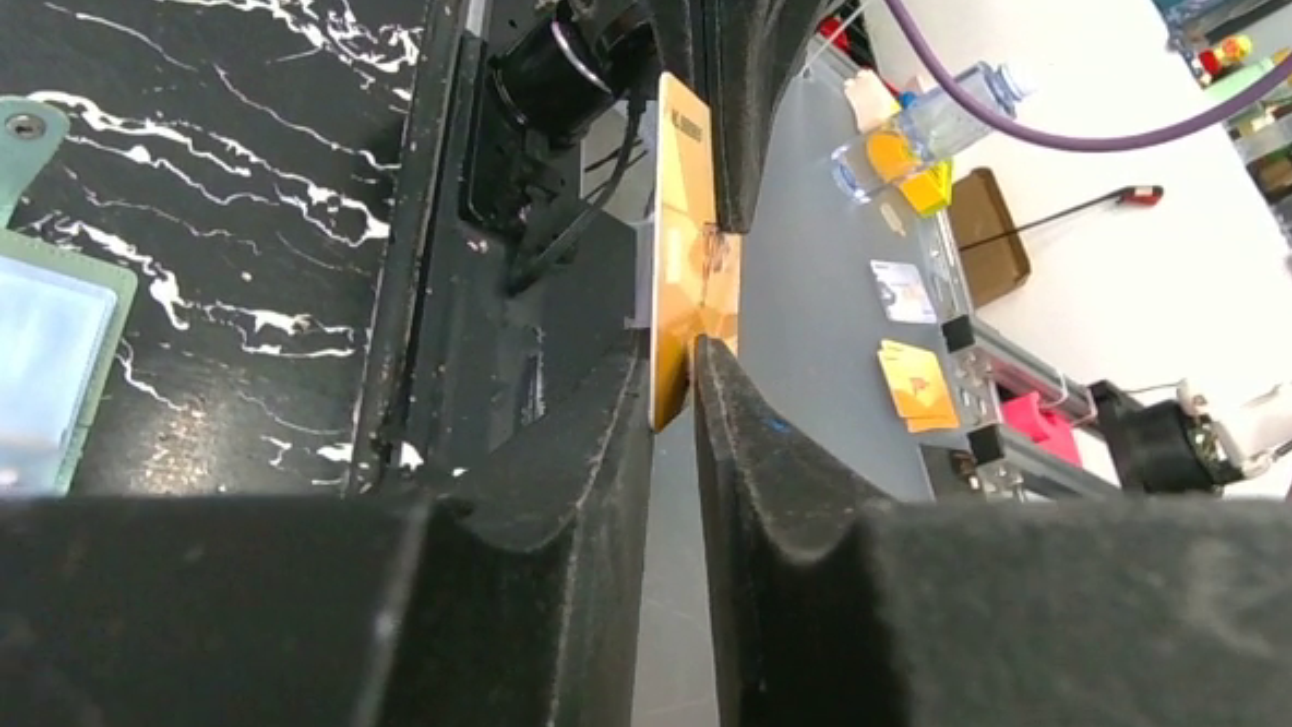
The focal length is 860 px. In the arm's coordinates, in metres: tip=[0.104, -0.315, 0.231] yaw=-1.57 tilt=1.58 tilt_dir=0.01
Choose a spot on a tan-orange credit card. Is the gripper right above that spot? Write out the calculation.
Tan-orange credit card: pixel (695, 289)
Where the gripper would land: (203, 625)
Gap right in the image: about -0.001 m
Gap up in the image: about 0.009 m
Image right, in the arm's axes = (cos(yaw), sin(yaw)) = (cos(-1.57), sin(-1.57)) = (0.001, -1.000)
Image up, in the arm's axes = (-sin(yaw), cos(yaw)) = (1.000, 0.001)
Move = gap right * image right + gap up * image up = -0.001 * (0.001, -1.000) + 0.009 * (1.000, 0.001) = (0.009, 0.001) m
Target = tip + move = (0.104, -0.315) + (0.009, 0.001) = (0.113, -0.314) m
Distance to move = sqrt(0.009^2 + 0.001^2) = 0.009 m
Lined up (within 0.02 m)? 0.009 < 0.02, so yes
